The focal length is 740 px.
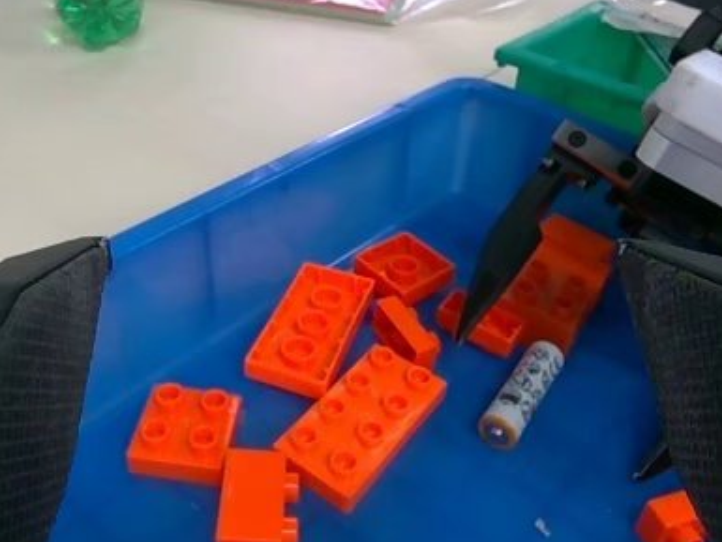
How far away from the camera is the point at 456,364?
27.5 cm

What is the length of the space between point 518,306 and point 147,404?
0.14 meters

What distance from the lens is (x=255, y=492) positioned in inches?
8.31

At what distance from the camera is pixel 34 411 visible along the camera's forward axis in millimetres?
73

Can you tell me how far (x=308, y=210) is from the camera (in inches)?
11.47

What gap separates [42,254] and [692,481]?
81mm

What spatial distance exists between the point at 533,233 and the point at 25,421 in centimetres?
22.3

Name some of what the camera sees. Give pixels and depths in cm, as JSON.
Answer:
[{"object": "battery", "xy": [522, 392], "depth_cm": 25.0}]

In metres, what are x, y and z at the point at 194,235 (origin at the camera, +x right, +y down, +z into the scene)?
(-0.057, -0.012, 0.246)

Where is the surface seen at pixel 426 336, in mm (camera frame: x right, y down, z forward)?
(22, 23, 268)

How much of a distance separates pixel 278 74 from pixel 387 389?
30.0 centimetres

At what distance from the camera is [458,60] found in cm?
52.8

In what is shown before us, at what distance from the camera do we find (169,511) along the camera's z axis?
219 mm

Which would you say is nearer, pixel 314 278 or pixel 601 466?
pixel 601 466

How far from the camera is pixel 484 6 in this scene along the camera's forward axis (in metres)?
0.61

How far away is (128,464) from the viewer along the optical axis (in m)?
0.22

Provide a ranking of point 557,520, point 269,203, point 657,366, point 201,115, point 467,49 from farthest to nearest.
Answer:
point 467,49 → point 201,115 → point 269,203 → point 557,520 → point 657,366

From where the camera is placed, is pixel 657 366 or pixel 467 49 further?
pixel 467 49
